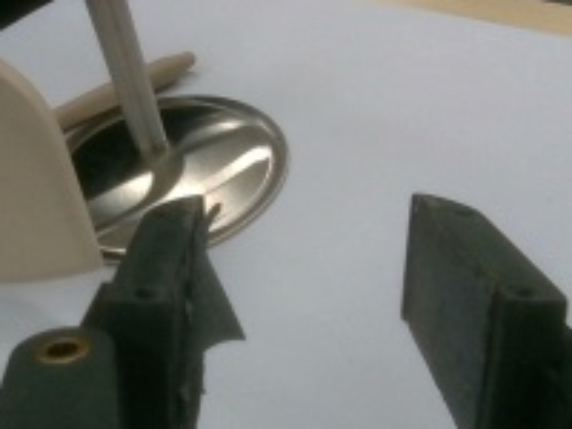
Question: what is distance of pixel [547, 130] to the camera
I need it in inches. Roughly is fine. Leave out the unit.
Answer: 13

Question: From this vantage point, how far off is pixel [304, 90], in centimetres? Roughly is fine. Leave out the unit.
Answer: 39

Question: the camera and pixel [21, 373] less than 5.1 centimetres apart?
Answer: No.

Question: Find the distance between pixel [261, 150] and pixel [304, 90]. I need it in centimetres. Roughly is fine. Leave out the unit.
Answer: 7

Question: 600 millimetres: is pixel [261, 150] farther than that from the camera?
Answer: No.

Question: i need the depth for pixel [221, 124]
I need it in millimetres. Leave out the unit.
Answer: 360

